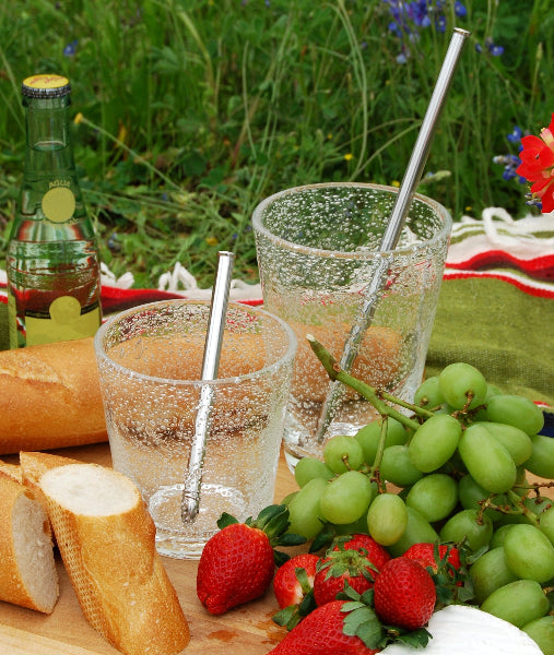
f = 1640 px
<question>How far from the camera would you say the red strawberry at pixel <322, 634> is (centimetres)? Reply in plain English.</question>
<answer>The estimated depth of the red strawberry at pixel <322, 634> from the camera is 66.5 centimeters.</answer>
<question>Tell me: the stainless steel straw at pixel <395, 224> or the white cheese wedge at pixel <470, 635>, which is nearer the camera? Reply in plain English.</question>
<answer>Comparing the stainless steel straw at pixel <395, 224> and the white cheese wedge at pixel <470, 635>, the smaller distance from the camera belongs to the white cheese wedge.</answer>
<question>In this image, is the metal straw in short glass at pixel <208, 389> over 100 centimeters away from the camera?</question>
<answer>No</answer>
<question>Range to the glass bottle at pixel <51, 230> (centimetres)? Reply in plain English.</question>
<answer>The distance from the camera to the glass bottle at pixel <51, 230> is 90.2 centimeters.</answer>
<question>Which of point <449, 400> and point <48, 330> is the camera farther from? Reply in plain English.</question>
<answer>Of point <449, 400> and point <48, 330>, the more distant from the viewpoint is point <48, 330>.</answer>
